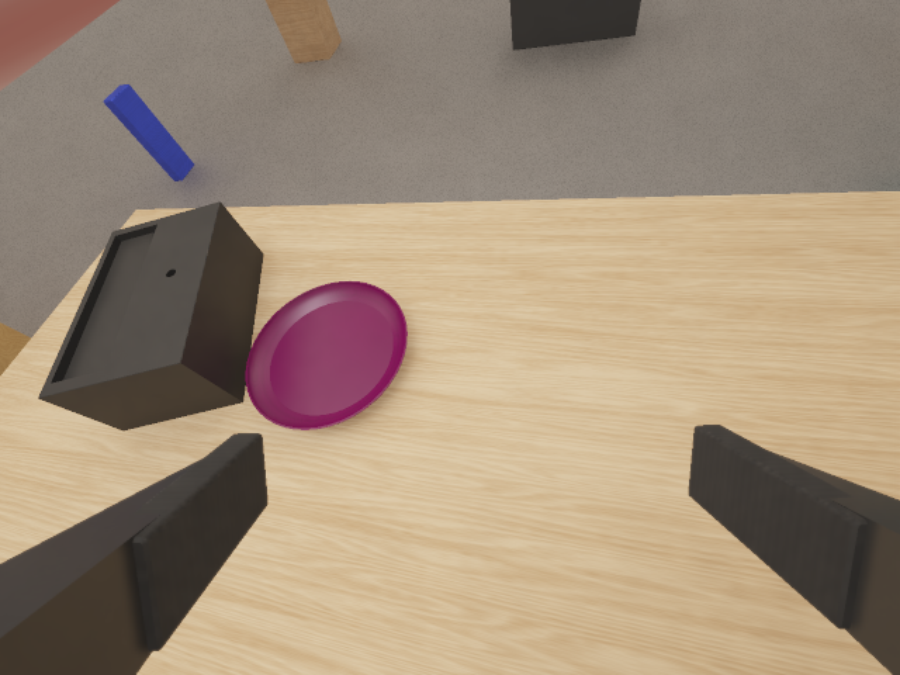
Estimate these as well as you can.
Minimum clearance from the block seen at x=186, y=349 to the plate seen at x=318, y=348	0.9 centimeters
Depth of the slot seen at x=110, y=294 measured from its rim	0.8 centimeters
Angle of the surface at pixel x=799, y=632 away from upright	90°
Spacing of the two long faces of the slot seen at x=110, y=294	4.7 centimeters
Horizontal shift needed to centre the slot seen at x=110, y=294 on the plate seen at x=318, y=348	18.7 centimeters
